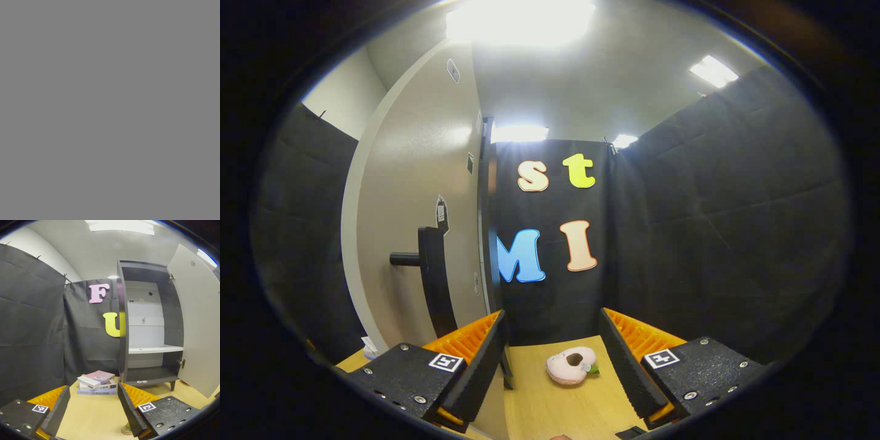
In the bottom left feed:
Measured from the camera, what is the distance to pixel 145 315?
0.800 meters

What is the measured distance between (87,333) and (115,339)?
33.4cm

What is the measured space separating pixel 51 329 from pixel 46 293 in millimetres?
471

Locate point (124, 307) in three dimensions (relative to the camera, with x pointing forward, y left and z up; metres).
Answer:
(0.513, -0.080, 0.130)

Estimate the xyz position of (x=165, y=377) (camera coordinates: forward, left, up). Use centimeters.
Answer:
(50.3, -36.9, -33.1)

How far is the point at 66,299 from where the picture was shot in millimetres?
1210

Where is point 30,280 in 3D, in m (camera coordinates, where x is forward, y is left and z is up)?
(0.633, 0.733, 0.563)

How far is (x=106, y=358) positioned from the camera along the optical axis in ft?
3.527

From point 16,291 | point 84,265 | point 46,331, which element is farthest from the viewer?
point 84,265

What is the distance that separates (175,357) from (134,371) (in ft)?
1.034

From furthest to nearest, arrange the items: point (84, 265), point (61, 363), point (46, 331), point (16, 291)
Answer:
point (84, 265)
point (61, 363)
point (46, 331)
point (16, 291)

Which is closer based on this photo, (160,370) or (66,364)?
(160,370)

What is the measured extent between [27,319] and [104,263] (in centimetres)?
257.6

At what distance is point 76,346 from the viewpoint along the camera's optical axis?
1103mm

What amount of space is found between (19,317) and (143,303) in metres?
1.046

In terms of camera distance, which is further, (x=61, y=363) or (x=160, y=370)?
(x=61, y=363)

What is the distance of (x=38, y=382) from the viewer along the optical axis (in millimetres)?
626

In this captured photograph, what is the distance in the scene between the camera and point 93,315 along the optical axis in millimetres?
1202

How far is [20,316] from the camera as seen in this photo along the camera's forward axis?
1.834 feet

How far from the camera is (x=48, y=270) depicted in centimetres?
88.8

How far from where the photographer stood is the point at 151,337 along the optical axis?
77.9 centimetres

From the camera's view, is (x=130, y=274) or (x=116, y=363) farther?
(x=116, y=363)

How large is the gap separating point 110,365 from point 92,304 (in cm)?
87.6
